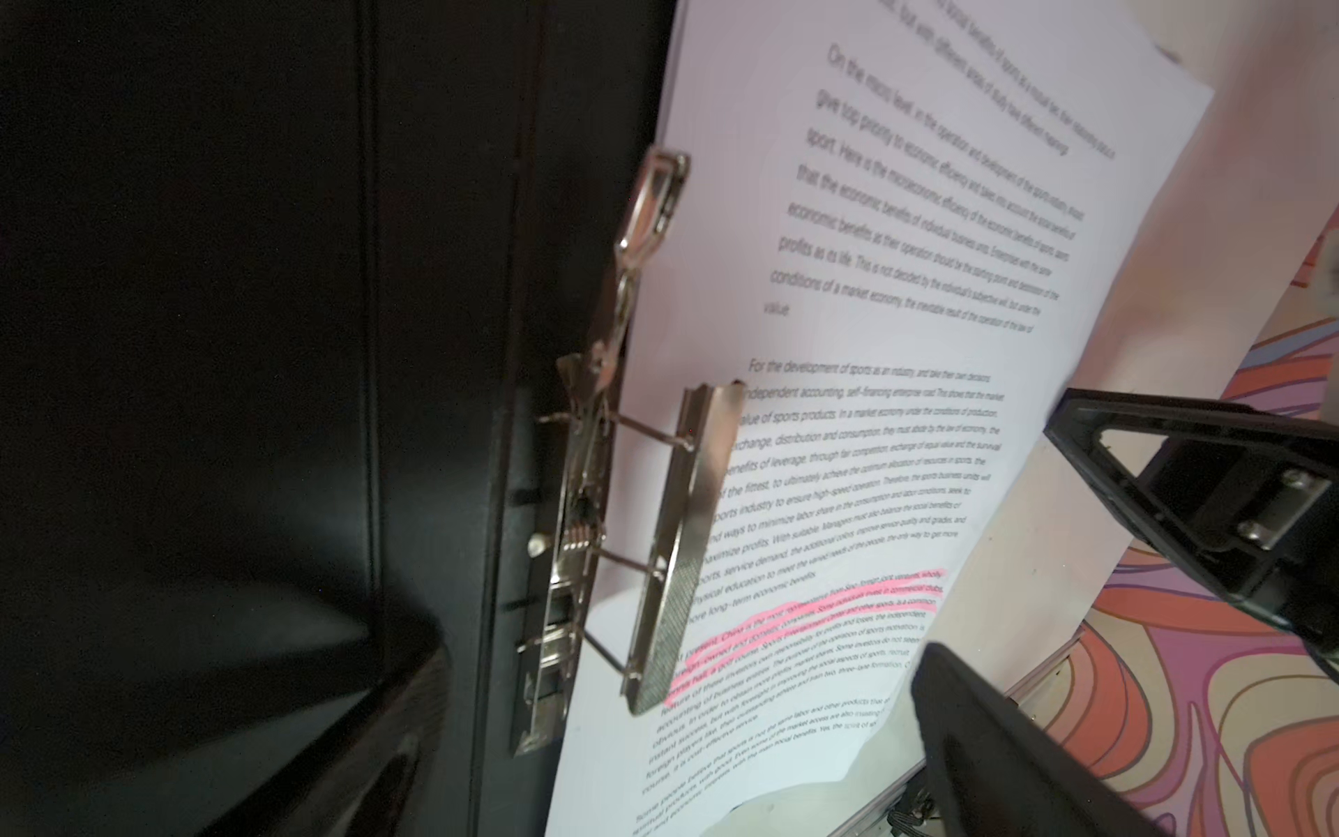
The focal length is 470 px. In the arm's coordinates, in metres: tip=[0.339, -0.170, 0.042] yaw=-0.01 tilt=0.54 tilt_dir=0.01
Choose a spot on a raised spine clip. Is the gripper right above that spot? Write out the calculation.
Raised spine clip: pixel (681, 552)
Spot straight below the gripper: (659, 667)
Error right in the image: about 0.005 m
Error up in the image: about 0.027 m
Image right, in the arm's axes = (cos(yaw), sin(yaw)) = (cos(-0.01), sin(-0.01)) = (1.000, -0.010)
Image up, in the arm's axes = (-sin(yaw), cos(yaw)) = (0.010, 1.000)
Move = error right * image right + error up * image up = 0.005 * (1.000, -0.010) + 0.027 * (0.010, 1.000) = (0.005, 0.027) m
New position = tip + move = (0.339, -0.170) + (0.005, 0.027) = (0.344, -0.143) m
Length of the move = sqrt(0.005^2 + 0.027^2) = 0.027 m
Lined up (within 0.02 m)? 0.027 >= 0.02, so no
